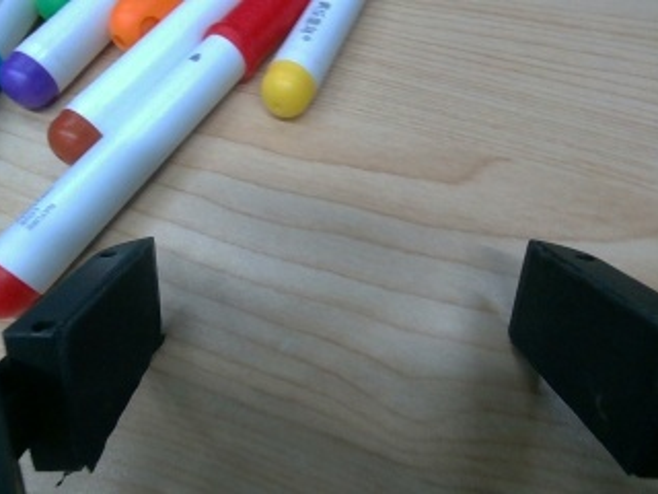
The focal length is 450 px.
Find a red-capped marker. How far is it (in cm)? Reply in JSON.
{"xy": [40, 245], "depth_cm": 9.8}
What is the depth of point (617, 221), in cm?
11.5
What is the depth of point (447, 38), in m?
0.147
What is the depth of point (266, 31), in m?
0.132
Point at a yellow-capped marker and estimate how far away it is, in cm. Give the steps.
Position in the image: (299, 66)
Endpoints: (286, 39), (329, 63)
Size in pixels = √((329 - 286)² + (63 - 39)²) = 49 px
Actual size ≈ 1.4 cm
Depth = focal length × actual size / size in pixels = 450 × 1.4 / 49 = 12.9 cm
